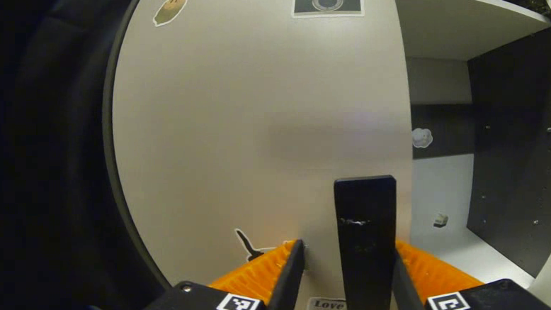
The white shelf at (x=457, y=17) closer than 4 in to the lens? nope
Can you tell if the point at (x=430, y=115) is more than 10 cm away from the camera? yep
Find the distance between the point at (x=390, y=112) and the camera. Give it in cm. Close to 11.8 cm.
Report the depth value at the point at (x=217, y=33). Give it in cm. 13.9 cm or so.
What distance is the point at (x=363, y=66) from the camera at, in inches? 4.6 in or so.
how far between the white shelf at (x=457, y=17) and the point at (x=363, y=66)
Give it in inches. Estimated: 7.8 in.
